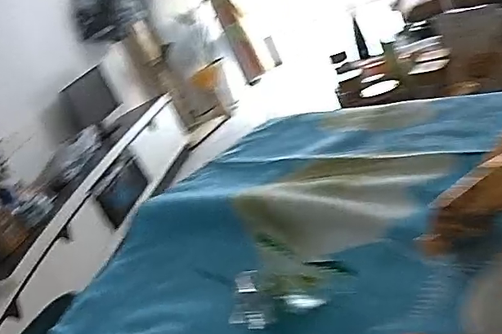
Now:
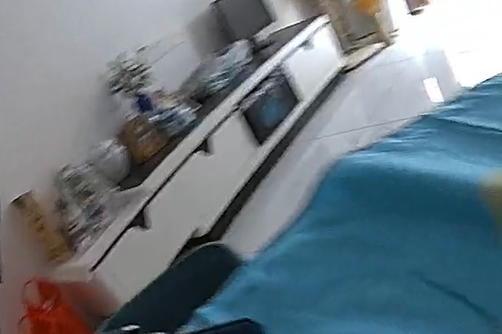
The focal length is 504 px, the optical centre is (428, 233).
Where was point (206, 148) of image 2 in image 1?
[66, 235]
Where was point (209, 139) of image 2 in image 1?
[68, 226]
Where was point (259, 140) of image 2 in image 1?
[115, 223]
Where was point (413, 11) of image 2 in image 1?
[250, 81]
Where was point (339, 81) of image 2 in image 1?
[185, 158]
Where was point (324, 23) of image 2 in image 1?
[166, 102]
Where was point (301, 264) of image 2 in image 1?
[117, 280]
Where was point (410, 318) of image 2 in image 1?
[182, 295]
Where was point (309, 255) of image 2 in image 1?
[123, 272]
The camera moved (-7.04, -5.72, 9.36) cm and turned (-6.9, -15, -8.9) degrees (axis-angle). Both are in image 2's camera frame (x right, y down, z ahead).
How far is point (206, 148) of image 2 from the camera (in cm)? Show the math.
In image 1: (66, 235)
Lens distortion: too large to triangulate
Estimated depth ≈ 182.1 cm
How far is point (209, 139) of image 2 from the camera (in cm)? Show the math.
In image 1: (68, 226)
Lens distortion: too large to triangulate
Estimated depth ≈ 183.5 cm
